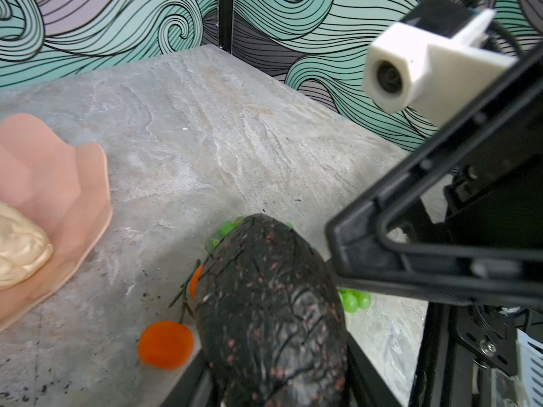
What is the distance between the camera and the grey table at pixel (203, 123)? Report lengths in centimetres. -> Roughly 43.7 centimetres.
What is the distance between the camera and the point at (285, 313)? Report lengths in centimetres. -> Roughly 6.7 centimetres.
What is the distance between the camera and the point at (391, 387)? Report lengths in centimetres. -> Roughly 22.3 centimetres.
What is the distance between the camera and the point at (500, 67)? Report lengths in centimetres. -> Roughly 9.2 centimetres.
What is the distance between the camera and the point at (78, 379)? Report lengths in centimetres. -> Roughly 19.1 centimetres.
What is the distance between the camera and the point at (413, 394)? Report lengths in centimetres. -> Roughly 22.6 centimetres.
